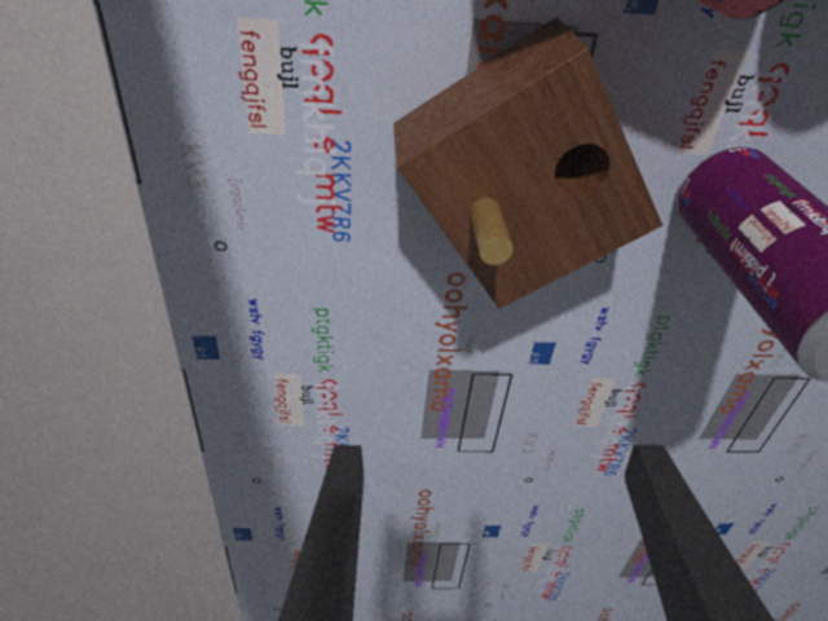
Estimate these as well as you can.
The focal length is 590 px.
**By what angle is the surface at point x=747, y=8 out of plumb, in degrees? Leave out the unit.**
32

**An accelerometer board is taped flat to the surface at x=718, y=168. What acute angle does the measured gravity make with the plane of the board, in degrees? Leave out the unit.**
0

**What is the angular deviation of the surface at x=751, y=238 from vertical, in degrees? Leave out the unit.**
0

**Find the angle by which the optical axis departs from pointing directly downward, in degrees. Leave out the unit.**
39

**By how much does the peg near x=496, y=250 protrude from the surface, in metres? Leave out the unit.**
0.034

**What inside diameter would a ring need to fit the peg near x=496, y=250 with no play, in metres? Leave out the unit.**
0.014

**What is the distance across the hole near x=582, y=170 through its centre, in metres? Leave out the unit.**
0.026

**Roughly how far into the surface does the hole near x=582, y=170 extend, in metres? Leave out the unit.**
0.036

